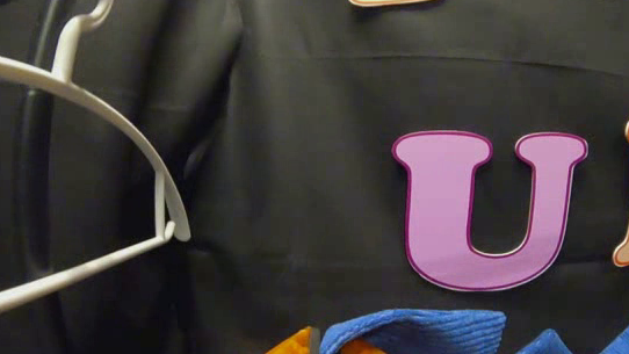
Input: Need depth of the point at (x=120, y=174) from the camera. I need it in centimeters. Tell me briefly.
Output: The point at (x=120, y=174) has a depth from the camera of 31 cm.
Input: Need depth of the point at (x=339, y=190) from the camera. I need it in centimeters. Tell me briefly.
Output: The point at (x=339, y=190) has a depth from the camera of 55 cm.
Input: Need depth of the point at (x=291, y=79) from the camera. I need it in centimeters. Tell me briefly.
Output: The point at (x=291, y=79) has a depth from the camera of 57 cm.
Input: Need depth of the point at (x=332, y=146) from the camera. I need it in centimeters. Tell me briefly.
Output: The point at (x=332, y=146) has a depth from the camera of 56 cm.
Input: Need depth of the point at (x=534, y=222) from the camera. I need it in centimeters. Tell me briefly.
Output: The point at (x=534, y=222) has a depth from the camera of 49 cm.
